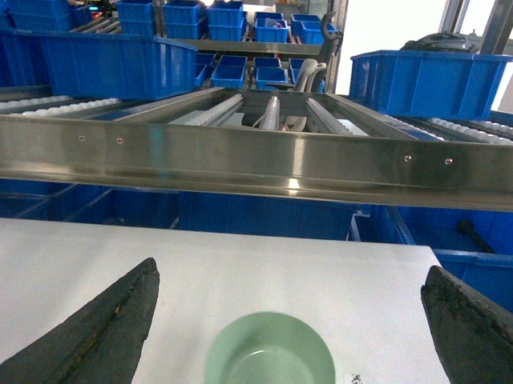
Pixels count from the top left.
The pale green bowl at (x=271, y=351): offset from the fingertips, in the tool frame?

Left by 2 millimetres, then down by 246 millimetres, then forward by 141 millimetres.

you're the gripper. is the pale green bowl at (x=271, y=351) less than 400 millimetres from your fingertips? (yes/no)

Yes.

